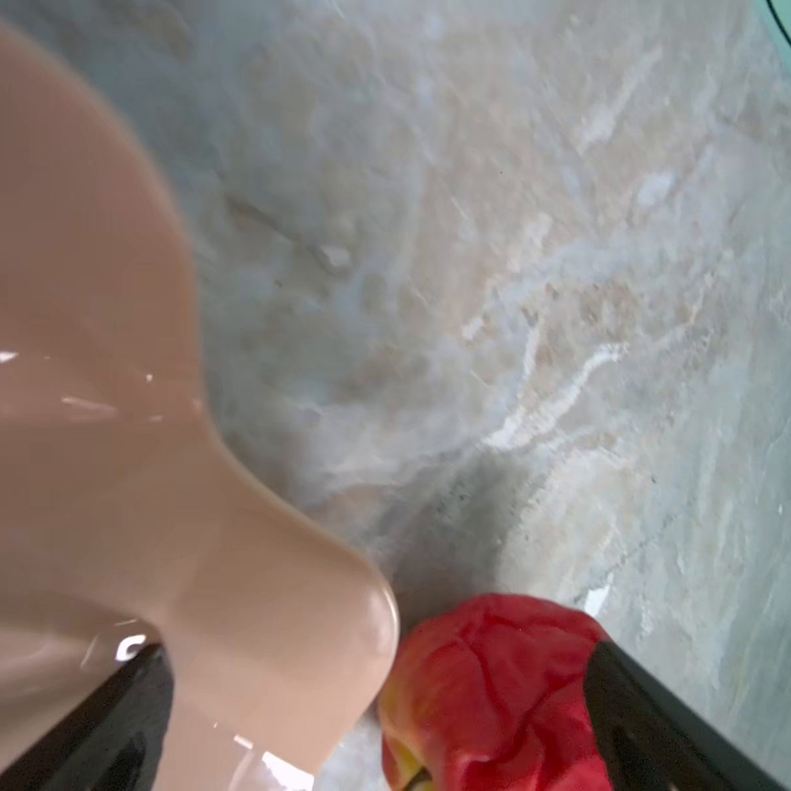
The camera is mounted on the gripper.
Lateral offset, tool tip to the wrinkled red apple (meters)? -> To line the gripper up with the wrinkled red apple, it needs to move 0.027 m to the right.
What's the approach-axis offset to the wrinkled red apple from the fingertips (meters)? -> Moving straight along its axis, the tool tip reaches the level of the wrinkled red apple after 0.006 m.
